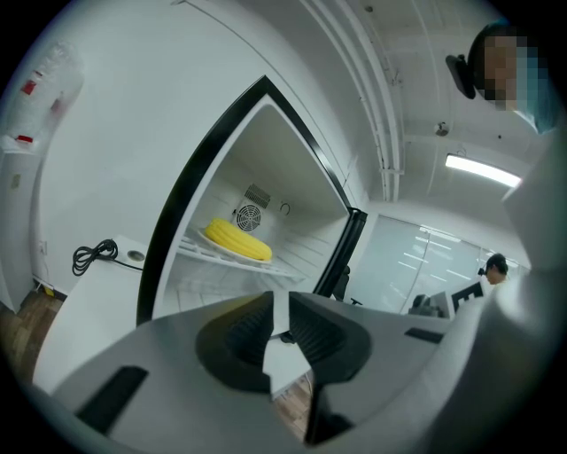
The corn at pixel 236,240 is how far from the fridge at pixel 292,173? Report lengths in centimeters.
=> 20.1 centimeters
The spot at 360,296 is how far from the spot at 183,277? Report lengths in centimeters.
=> 294.4 centimeters
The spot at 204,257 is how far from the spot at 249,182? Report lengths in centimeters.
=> 26.5 centimeters
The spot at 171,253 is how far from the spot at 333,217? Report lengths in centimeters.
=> 42.2 centimeters
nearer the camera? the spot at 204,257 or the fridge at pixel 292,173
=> the spot at 204,257
